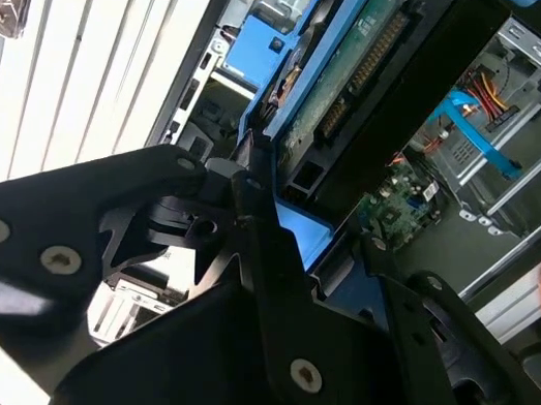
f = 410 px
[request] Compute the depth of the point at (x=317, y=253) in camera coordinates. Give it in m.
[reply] approx. 0.14 m
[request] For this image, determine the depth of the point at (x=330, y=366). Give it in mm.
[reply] approx. 69 mm
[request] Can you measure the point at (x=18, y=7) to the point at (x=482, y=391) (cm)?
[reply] approx. 52 cm
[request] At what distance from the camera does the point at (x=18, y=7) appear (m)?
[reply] approx. 0.43 m
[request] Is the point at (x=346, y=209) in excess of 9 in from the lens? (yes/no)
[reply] no
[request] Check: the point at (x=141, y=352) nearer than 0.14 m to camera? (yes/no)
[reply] yes
